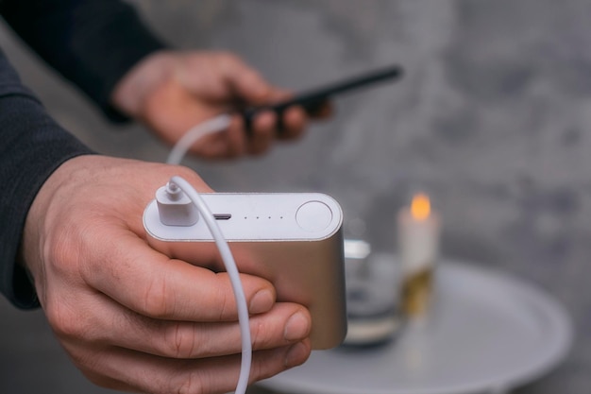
Operator: Seen from the camera, which is farther off, the white usb connector plug or the lit candle? Answer in a sentence.
Robot: Seen from the camera, of the white usb connector plug and the lit candle the further one is the lit candle.
Operator: Would point 214,325 be farther from the viewpoint than point 414,40?
Robot: Nope
Operator: How far does the camera sit from point 528,151? Answer in a sentence.
Robot: From the viewpoint of this photo, point 528,151 is 85.3 cm away.
Operator: distance from camera to point 565,4? Answer in a sentence.
Robot: The depth of point 565,4 is 81.0 cm.
Operator: Roughly how far is the white usb connector plug near 176,206 from the lit candle near 417,253 in the actual scene? Answer in a sentence.
Robot: In the real scene, the white usb connector plug near 176,206 and the lit candle near 417,253 are separated by 36.5 cm, point to point.
